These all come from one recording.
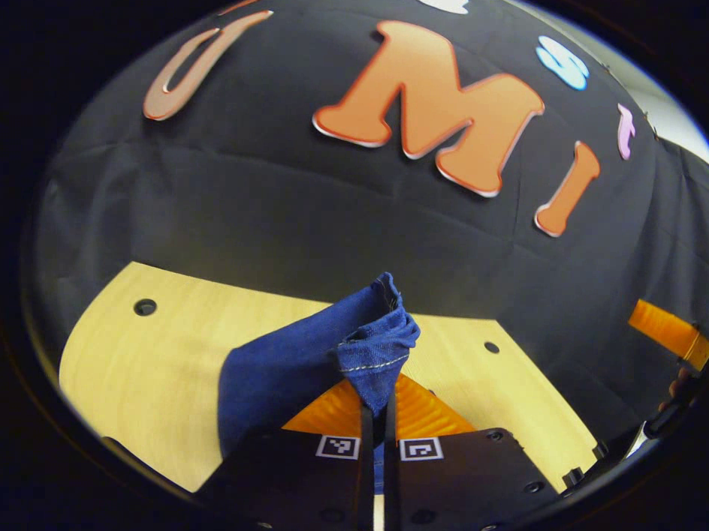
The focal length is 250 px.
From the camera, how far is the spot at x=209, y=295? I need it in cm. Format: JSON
{"answer_cm": 54.3}
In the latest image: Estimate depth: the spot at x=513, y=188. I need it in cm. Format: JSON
{"answer_cm": 43.0}
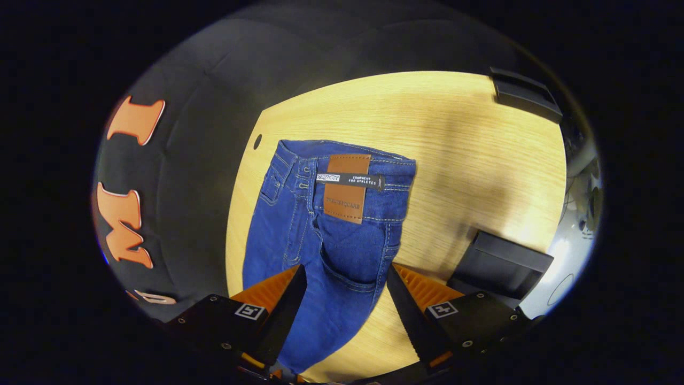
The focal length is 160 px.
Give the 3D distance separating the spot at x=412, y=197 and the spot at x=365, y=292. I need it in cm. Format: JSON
{"answer_cm": 11.1}
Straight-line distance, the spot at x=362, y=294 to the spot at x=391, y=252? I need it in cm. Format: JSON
{"answer_cm": 6.0}
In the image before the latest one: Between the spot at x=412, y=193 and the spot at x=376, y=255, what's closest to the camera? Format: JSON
{"answer": "spot at x=412, y=193"}
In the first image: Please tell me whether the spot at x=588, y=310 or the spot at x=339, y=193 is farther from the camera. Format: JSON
{"answer": "spot at x=588, y=310"}
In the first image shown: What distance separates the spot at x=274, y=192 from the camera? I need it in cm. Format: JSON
{"answer_cm": 43.5}
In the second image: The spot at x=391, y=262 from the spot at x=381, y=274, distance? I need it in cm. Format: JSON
{"answer_cm": 1.6}
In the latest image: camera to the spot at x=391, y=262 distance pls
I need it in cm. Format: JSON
{"answer_cm": 13.3}
